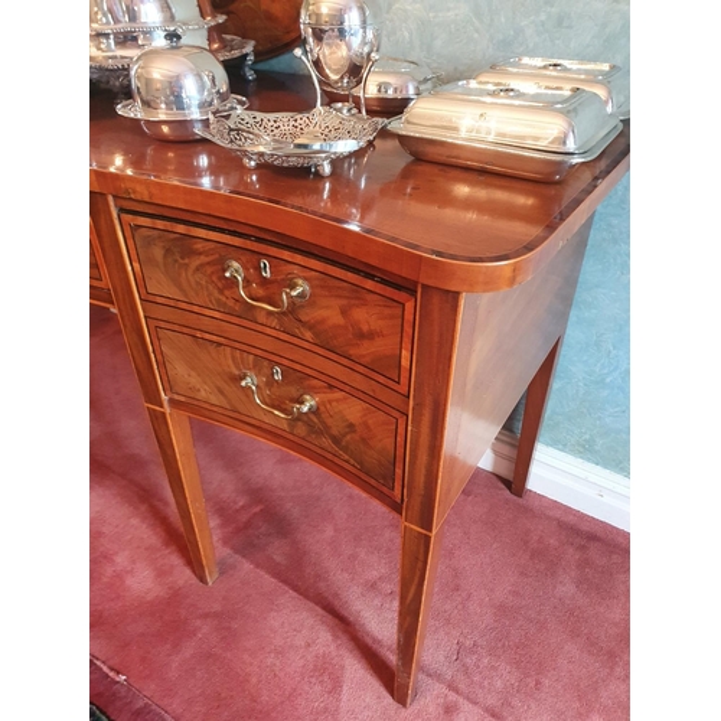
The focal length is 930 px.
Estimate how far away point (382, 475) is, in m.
1.136
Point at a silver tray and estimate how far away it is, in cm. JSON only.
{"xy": [292, 136], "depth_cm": 116.1}
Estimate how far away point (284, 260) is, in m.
1.060
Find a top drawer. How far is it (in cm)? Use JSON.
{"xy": [274, 293], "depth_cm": 109.9}
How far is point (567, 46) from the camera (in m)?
1.309
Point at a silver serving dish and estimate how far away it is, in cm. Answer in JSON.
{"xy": [506, 127], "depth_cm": 106.0}
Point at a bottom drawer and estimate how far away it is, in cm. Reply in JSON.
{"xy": [284, 403], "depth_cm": 119.5}
